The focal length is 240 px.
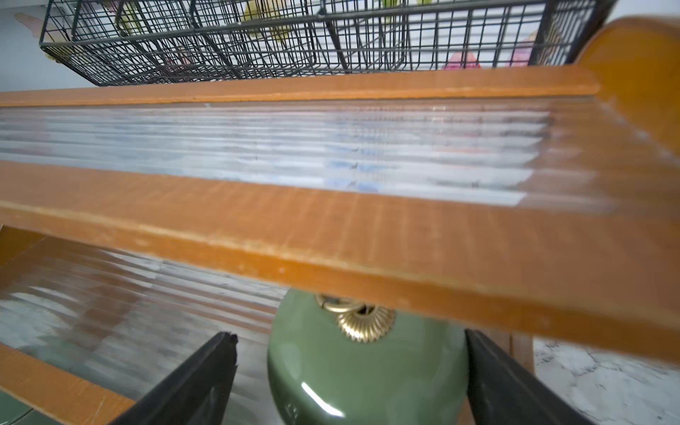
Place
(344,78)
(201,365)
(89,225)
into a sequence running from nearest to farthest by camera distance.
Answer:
(89,225)
(201,365)
(344,78)

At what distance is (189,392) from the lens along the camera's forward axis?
0.070 m

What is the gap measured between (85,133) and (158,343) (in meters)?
0.314

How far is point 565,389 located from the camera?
0.833ft

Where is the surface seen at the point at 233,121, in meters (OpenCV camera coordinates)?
(-0.051, -0.039, 0.112)

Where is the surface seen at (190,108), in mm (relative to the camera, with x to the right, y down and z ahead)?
(-82, -52, 129)

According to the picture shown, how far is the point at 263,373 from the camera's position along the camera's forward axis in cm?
28.9

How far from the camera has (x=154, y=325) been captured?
1.136 ft

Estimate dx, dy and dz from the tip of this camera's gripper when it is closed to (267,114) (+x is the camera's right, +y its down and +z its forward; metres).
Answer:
(-0.036, -0.093, 0.017)

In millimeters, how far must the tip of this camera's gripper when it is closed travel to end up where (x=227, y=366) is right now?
45

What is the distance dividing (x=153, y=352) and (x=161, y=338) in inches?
0.71

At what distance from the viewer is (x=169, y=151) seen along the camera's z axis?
9.9 cm

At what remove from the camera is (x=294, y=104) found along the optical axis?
115mm

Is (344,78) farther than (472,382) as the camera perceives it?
Yes

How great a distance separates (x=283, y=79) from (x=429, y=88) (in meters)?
0.075

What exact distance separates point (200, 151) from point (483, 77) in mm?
118

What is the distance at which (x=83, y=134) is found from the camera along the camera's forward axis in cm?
12.3

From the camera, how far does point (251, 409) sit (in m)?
0.265

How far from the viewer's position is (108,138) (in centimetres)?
11.7

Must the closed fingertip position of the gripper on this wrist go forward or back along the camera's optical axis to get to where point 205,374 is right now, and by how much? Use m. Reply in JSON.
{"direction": "back", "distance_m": 0.017}

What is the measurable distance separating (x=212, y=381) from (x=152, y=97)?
14.5cm

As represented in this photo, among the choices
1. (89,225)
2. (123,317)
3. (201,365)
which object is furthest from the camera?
(123,317)

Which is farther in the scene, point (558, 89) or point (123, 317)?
point (123, 317)

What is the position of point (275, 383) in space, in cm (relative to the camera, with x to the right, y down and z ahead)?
(-2.2, 5.3, 7.8)

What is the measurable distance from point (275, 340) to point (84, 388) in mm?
170

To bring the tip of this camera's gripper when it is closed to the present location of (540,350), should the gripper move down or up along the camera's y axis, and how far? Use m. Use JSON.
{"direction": "down", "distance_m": 0.104}

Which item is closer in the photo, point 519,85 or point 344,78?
point 519,85
